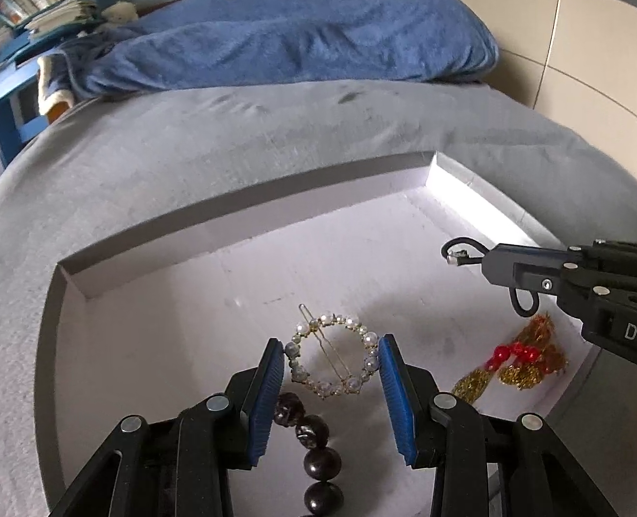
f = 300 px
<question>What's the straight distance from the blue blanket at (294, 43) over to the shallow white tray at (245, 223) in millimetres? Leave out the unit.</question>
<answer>710</answer>
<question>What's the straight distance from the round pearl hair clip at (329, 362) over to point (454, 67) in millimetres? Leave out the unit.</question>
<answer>907</answer>
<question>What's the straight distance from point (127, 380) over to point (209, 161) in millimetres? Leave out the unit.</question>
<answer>234</answer>
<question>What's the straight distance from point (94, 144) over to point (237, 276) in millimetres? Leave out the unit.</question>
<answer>424</answer>
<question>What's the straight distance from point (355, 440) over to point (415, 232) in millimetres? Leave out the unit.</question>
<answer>143</answer>
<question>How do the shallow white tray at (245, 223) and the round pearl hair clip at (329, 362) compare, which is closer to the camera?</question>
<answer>round pearl hair clip</answer>
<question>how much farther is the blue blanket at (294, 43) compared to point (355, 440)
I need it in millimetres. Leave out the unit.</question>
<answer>533</answer>
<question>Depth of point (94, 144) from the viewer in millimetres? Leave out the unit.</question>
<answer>363</answer>
